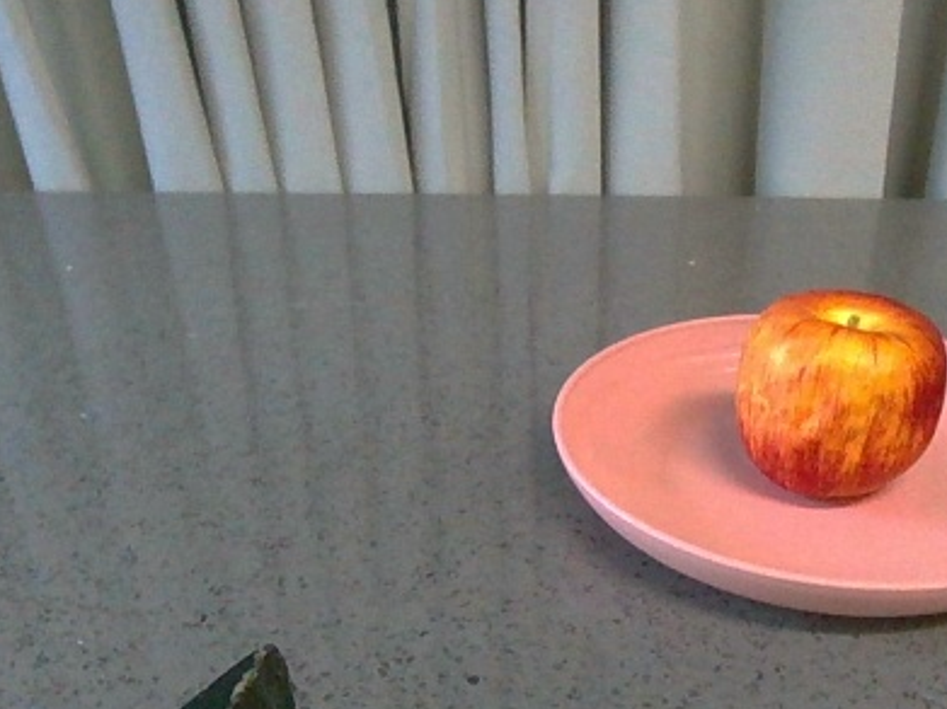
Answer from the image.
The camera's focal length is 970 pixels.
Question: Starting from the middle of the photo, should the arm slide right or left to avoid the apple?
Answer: left

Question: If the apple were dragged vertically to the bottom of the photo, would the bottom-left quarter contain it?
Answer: no

